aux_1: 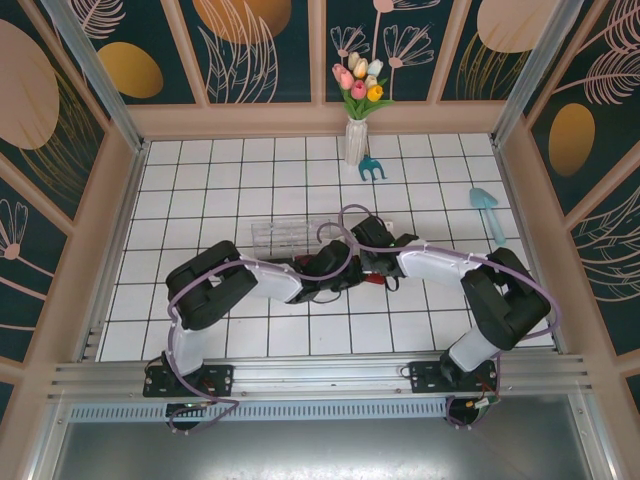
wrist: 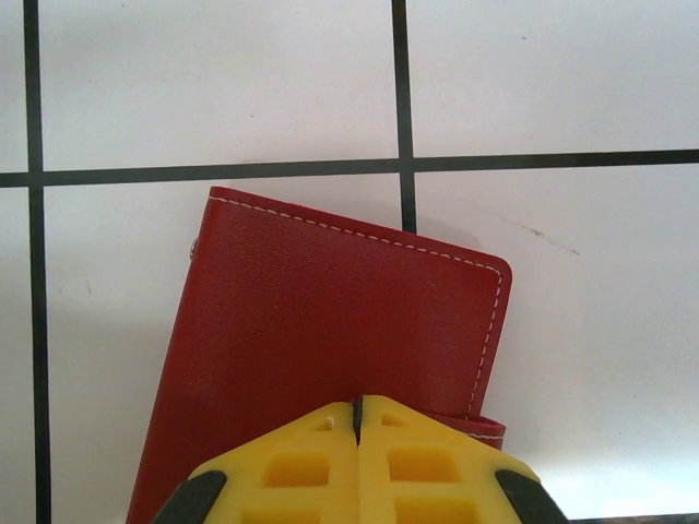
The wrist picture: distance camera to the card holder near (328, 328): 4 inches.
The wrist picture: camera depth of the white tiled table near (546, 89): 5 inches.
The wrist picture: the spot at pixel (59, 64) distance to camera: 5 inches.
